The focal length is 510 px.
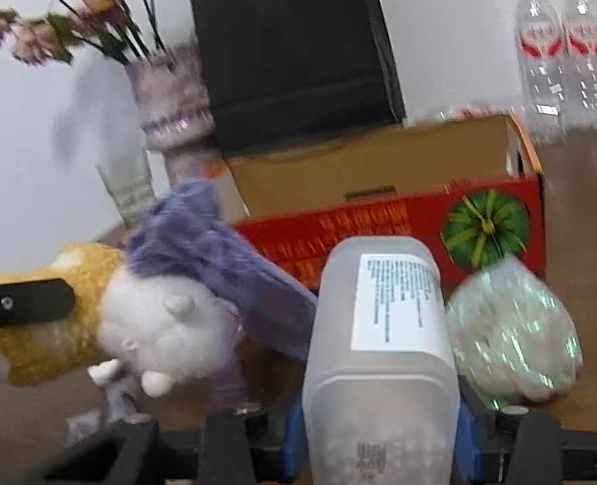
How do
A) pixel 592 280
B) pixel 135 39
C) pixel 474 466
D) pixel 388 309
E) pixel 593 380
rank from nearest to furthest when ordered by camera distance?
pixel 474 466 → pixel 388 309 → pixel 593 380 → pixel 592 280 → pixel 135 39

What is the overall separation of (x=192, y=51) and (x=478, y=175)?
466 mm

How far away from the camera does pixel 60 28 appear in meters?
0.664

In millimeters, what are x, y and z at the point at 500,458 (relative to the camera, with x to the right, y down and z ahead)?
(38, 42, 85)

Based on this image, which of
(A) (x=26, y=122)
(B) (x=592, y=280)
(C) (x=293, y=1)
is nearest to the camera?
(B) (x=592, y=280)

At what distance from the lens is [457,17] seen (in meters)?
0.651

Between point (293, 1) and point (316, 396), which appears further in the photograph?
point (293, 1)

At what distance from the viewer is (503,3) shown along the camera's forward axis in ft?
2.033

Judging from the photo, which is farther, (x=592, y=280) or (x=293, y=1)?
(x=293, y=1)

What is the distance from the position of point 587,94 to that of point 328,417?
2.189ft

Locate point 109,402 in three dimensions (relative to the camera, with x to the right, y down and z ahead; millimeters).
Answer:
(-131, 105, 315)

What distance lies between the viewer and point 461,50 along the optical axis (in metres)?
0.671

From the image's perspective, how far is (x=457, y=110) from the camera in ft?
2.095

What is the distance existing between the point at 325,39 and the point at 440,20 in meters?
0.183

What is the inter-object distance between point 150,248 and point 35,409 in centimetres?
22.4

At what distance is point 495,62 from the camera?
2.167 ft

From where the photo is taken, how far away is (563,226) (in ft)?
1.215

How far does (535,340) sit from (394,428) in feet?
0.339

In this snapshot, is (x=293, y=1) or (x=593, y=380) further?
(x=293, y=1)

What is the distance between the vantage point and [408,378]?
102 mm

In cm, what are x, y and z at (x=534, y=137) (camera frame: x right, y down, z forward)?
(29.7, -13.9, 58.9)

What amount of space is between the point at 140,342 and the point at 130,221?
620mm

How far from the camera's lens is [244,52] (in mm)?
666
